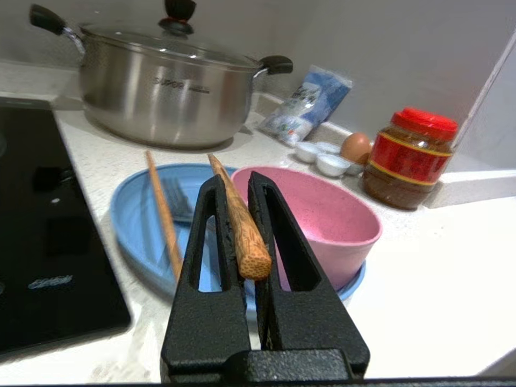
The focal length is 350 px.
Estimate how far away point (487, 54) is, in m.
0.425
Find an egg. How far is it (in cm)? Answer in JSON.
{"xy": [355, 145], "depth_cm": 50.5}
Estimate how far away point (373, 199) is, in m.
0.456
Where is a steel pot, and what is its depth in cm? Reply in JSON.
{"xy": [164, 91], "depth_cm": 40.6}
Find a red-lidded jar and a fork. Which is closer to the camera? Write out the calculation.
Red-lidded jar: pixel (409, 158), depth ≈ 40.8 cm
Fork: pixel (178, 199), depth ≈ 32.3 cm
Comparison: 32.3 < 40.8
Closer: fork
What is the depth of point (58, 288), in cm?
20.0
